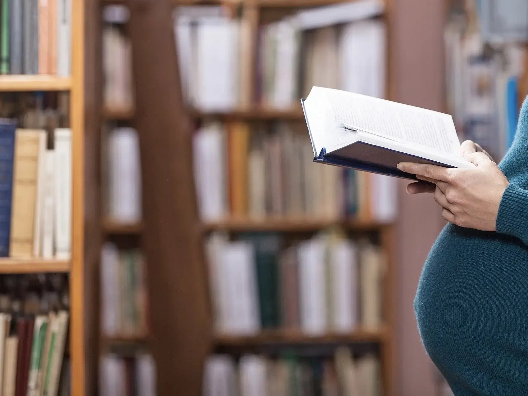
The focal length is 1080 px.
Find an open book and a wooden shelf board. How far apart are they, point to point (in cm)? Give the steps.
Open book: pixel (379, 133), depth: about 130.9 cm
Wooden shelf board: pixel (259, 224), depth: about 282.3 cm
Difference across the image: about 31.5 cm
Depth difference = 282.3 - 130.9 = 151.4 cm
Straight-line distance = sqrt(difference across the image^2 + depth difference^2) = sqrt(31.5^2 + 151.4^2) = 154.6 cm
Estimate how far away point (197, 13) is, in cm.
286.0
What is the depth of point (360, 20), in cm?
284.5
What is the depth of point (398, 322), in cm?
296.5
